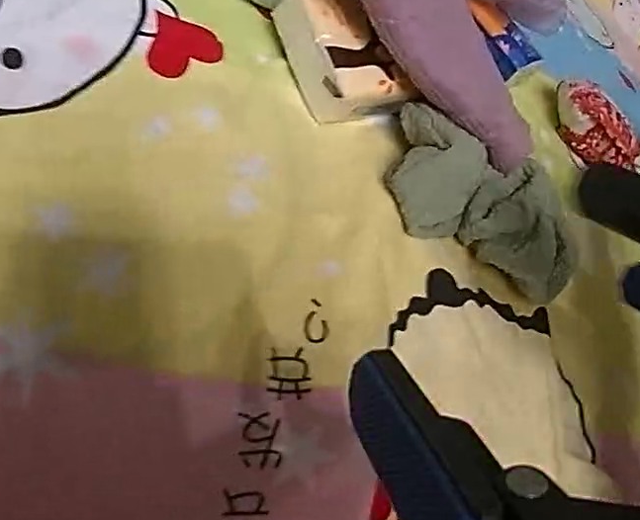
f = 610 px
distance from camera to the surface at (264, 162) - 20.5 centimetres
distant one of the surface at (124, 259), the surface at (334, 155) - the surface at (334, 155)
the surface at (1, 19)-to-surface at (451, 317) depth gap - 5.0 centimetres
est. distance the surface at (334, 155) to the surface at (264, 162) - 3.2 centimetres
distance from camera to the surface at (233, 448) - 15.1 centimetres
